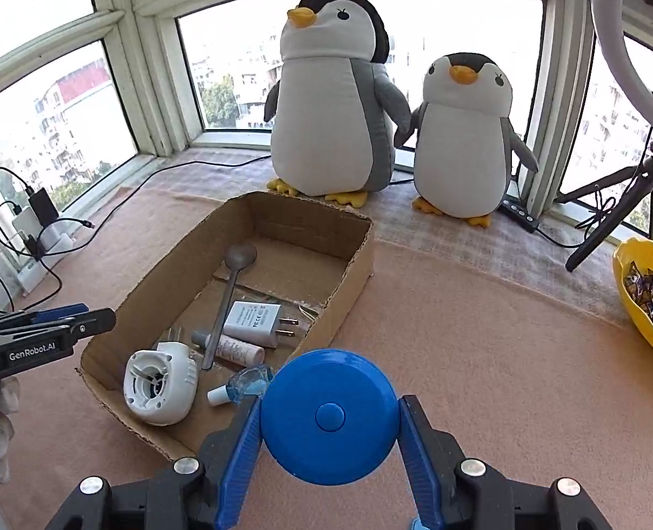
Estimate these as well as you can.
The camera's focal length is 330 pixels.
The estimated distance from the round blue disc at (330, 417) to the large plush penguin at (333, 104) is fourteen inches.
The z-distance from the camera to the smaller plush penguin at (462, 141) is thirteen inches.
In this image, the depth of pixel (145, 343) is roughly eleven inches.
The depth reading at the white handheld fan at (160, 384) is nine inches.
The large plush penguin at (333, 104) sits fifteen inches from the camera.
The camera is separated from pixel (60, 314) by nine inches.
